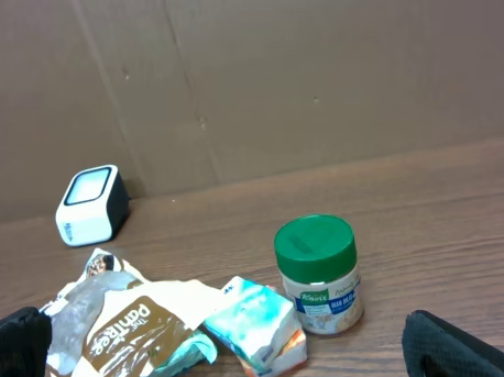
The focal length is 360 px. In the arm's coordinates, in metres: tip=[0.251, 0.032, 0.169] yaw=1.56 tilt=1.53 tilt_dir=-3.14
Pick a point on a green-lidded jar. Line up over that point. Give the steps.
Green-lidded jar: pixel (314, 243)
Going straight down, the gripper lands: below the picture
Offset right in the picture ≈ 0.039 m
Offset up in the picture ≈ 0.165 m
Picture right, in the arm's axes = (cos(yaw), sin(yaw)) = (cos(1.56), sin(1.56)) = (0.011, 1.000)
Picture up, in the arm's axes = (-sin(yaw), cos(yaw)) = (-1.000, 0.011)
Move = offset right * picture right + offset up * picture up = 0.039 * (0.011, 1.000) + 0.165 * (-1.000, 0.011) = (-0.165, 0.041) m
Target = tip + move = (0.251, 0.032) + (-0.165, 0.041) = (0.086, 0.073) m
Length of the move = sqrt((-0.165)^2 + 0.041^2) = 0.170 m
Lined up before moving (within 0.02 m)? 0.170 >= 0.02, so no
